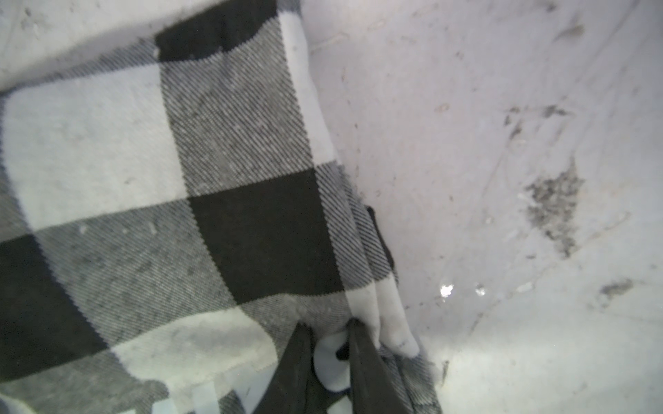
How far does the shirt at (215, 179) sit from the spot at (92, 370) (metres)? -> It's about 0.089 metres.
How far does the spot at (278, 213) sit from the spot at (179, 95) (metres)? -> It's about 0.047 metres.
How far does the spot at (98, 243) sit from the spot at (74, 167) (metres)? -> It's about 0.025 metres.
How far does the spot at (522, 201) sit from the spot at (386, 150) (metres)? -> It's about 0.048 metres.
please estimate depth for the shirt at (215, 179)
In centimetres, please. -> The camera is 7.9 centimetres from the shirt at (215, 179).
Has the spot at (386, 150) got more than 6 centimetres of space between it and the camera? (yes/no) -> Yes.
